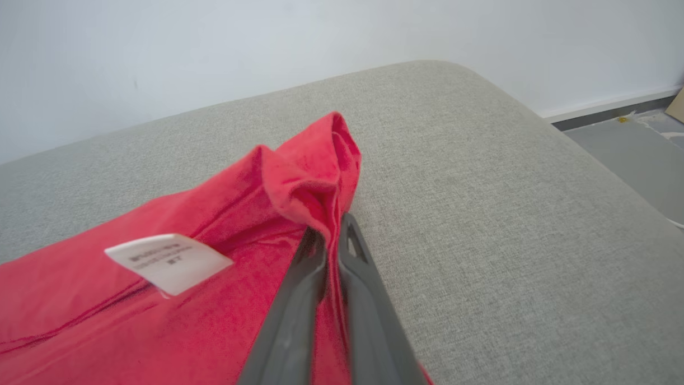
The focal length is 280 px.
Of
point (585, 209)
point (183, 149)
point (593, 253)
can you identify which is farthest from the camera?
point (183, 149)

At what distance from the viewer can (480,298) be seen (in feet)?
0.46

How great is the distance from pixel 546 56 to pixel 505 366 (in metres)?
0.65

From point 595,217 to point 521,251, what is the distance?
5.8cm

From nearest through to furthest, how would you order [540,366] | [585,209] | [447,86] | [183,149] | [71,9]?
[540,366], [585,209], [183,149], [447,86], [71,9]

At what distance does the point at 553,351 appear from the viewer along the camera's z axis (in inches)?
4.64

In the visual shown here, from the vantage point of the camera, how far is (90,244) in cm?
17.6

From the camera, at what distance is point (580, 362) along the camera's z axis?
11.3cm

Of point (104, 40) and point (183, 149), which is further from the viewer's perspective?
point (104, 40)

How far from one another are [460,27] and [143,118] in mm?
576

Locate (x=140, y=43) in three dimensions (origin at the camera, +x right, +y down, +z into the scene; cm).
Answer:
(-30.3, -22.4, 41.6)

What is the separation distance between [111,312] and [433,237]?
0.619 ft

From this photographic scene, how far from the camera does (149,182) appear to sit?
9.19 inches

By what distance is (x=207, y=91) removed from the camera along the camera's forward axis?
478 millimetres

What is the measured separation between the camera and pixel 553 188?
0.19 metres

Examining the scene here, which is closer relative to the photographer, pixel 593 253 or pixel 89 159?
pixel 593 253

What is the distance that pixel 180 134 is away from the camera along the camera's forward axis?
0.29 meters

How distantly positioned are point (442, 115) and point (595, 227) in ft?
0.49

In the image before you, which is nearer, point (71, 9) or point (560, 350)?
point (560, 350)

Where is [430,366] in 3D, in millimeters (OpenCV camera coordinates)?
(42, 82, 121)

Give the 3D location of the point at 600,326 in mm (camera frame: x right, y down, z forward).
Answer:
(125, 64, 122)

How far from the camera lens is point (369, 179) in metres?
0.21

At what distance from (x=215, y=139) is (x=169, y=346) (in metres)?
0.20
